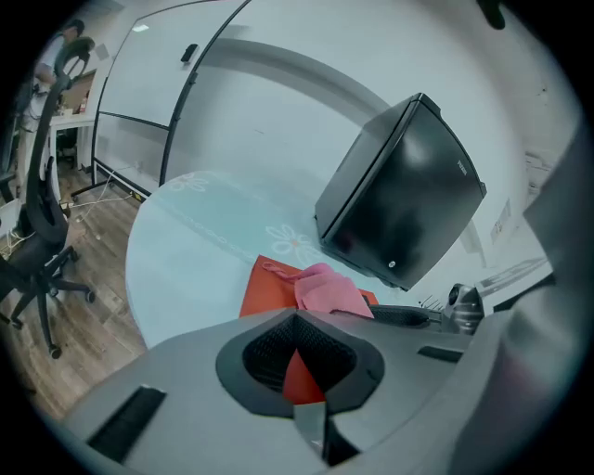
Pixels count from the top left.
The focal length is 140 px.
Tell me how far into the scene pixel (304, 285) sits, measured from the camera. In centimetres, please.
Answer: 15.2 cm
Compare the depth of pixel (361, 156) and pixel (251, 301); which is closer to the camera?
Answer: pixel (251, 301)
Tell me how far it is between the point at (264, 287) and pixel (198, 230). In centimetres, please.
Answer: 16.1 cm
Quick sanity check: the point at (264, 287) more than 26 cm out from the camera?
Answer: no
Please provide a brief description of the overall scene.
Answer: The photo shows an indoor room with a pale table, on which pink and orange-red items lie close to a dark, box-shaped appliance. Office furniture and a whiteboard stand on the left, above a wood-look floor. The grey and black body of the gripper occupies the foreground.
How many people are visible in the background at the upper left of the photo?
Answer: One person
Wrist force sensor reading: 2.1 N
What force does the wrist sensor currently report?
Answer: 2.1 N
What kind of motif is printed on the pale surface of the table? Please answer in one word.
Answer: Floral
